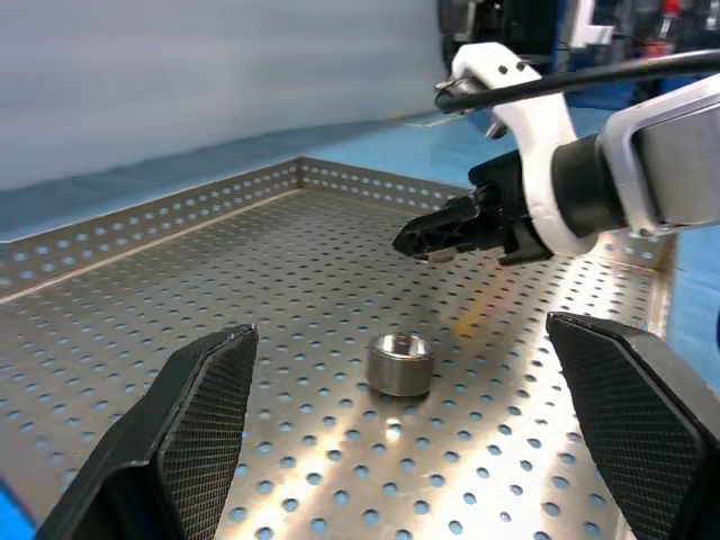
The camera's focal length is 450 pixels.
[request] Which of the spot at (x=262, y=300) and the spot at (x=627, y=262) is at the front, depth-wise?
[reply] The spot at (x=262, y=300)
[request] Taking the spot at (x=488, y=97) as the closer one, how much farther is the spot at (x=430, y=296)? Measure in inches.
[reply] Approximately 5.5 inches
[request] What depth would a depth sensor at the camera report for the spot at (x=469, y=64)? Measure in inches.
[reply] Approximately 8.9 inches
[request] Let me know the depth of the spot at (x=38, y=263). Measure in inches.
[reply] Approximately 13.4 inches
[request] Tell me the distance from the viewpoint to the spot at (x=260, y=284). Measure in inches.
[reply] Approximately 13.0 inches
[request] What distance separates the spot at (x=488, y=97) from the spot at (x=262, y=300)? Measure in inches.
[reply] Approximately 7.9 inches
